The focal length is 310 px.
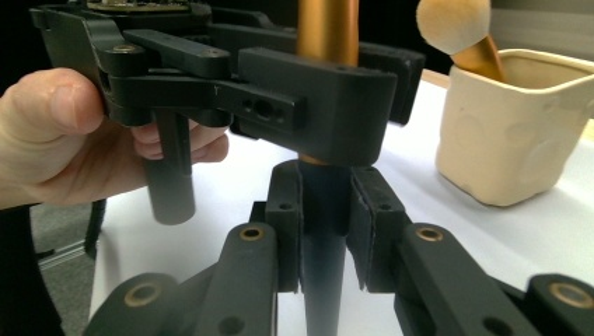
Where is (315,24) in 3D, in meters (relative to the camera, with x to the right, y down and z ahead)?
(0.005, -0.035, 0.074)

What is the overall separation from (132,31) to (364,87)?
3.23 inches

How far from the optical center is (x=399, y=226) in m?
0.071

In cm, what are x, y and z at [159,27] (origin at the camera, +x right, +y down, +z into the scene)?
(-5.4, -5.6, 12.0)

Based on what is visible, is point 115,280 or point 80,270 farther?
point 80,270

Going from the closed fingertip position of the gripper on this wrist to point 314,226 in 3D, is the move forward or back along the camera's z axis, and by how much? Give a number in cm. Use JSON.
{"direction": "back", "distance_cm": 2.3}

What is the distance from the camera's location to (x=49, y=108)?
3.78 inches

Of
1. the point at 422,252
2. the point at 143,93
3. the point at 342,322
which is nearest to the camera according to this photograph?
the point at 422,252

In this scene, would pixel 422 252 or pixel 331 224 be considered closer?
pixel 422 252

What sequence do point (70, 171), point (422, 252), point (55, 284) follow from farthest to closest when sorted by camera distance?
point (55, 284) → point (70, 171) → point (422, 252)

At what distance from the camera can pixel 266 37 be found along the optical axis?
12.5cm

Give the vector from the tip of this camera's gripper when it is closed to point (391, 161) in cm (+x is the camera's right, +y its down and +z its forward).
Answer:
(9.7, -1.3, 22.6)

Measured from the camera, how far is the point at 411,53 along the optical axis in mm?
97

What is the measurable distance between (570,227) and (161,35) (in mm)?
309

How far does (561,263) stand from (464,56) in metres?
0.167

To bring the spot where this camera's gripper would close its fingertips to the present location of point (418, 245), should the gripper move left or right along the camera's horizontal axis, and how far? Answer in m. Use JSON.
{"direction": "right", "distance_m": 0.016}

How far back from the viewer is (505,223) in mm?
249

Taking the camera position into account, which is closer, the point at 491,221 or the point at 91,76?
the point at 91,76

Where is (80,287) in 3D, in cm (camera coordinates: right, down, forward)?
(-78.1, 43.6, 109.3)

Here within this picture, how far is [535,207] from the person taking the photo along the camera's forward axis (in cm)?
25.8

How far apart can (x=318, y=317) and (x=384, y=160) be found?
26.5 centimetres

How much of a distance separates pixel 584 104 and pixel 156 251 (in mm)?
353

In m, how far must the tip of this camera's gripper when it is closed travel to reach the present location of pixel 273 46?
0.061

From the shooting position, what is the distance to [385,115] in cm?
7.4

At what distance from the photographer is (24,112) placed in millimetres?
104

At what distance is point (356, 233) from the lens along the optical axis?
83 mm
